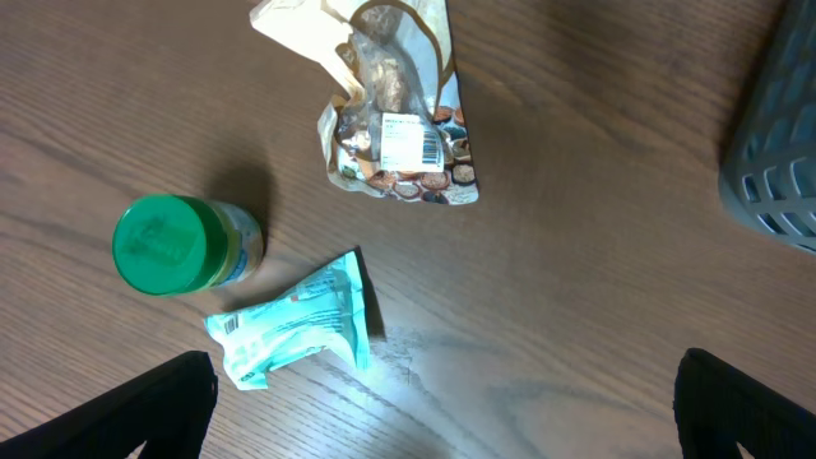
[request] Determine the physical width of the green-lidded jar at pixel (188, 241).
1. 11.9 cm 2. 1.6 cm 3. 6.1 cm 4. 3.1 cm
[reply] 3. 6.1 cm
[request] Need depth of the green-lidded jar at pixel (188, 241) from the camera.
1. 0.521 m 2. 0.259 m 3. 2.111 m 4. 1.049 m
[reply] 2. 0.259 m
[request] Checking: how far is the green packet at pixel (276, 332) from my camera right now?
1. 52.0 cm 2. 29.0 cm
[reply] 2. 29.0 cm
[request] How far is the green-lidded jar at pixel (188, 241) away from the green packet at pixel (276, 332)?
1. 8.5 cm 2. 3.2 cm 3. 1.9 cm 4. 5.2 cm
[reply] 1. 8.5 cm
